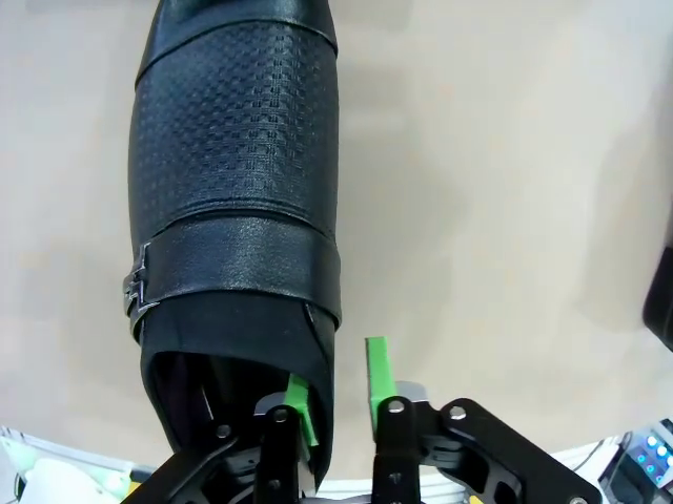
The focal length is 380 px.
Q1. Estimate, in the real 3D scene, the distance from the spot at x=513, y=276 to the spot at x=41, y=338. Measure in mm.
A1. 304 mm

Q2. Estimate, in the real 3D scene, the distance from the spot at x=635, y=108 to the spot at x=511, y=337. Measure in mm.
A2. 182 mm

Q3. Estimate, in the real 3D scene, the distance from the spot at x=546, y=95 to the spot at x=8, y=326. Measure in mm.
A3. 366 mm

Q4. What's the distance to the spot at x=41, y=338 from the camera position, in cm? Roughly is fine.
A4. 19 cm

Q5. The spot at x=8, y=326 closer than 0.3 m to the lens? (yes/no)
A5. Yes

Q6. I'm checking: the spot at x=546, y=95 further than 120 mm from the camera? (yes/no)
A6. Yes

